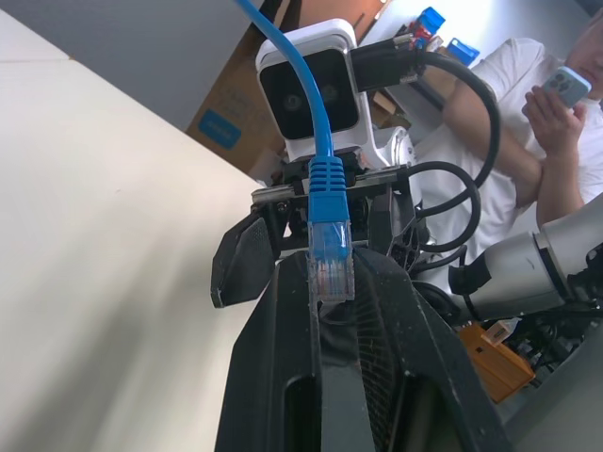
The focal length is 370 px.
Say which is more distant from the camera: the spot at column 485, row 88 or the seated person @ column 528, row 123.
My answer is the seated person @ column 528, row 123.
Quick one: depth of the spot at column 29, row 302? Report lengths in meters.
I'd estimate 0.234 meters.
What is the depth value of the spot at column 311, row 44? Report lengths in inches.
6.2 inches.
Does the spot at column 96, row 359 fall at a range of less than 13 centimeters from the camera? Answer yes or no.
no
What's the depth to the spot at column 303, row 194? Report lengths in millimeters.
Somewhere near 177 millimeters.
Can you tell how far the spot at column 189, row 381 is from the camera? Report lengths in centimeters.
I'd estimate 26.8 centimeters.
